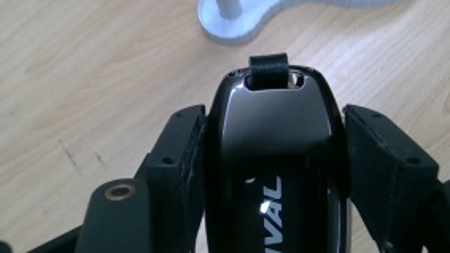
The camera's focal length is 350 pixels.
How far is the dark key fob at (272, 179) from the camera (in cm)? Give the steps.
True span ~ 3.9 cm
Edges: (205, 179), (349, 179)
Span in pixels = 349 - 205 = 144 px
Distance = focal length * true span / span in pixels = 350 * 3.9 / 144 = 9.5 cm
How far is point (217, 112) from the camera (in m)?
0.098
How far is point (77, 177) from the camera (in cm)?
29.7
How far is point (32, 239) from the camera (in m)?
0.289
